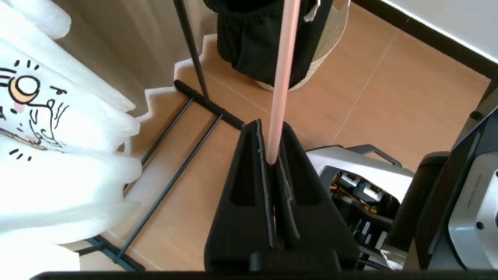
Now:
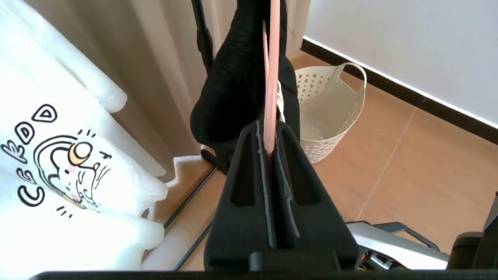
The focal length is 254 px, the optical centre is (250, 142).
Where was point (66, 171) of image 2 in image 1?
[12, 110]
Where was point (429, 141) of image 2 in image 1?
[407, 65]
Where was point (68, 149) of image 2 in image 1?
[8, 85]
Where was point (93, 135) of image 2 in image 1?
[36, 67]
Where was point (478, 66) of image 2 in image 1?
out of view
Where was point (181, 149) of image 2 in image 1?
[153, 81]
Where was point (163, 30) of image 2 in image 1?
out of view
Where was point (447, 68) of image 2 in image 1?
out of view
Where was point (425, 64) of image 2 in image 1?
out of view
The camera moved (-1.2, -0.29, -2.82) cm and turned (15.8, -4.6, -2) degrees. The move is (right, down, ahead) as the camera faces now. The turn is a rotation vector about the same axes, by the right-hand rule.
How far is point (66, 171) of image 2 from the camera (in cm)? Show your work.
In image 1: (12, 110)
Lens distortion: too large to triangulate
Depth by eye ≈ 46.9 cm
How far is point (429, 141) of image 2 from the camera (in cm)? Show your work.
In image 1: (407, 65)
Lens distortion: small
Corrected for the turn = (407, 65) rotated by (-15.8, 4.6, 2) degrees = (431, 141)
Disparity in x = 431 - 429 = 2 px, too small to triangulate
Depth by eye ≈ 132.3 cm
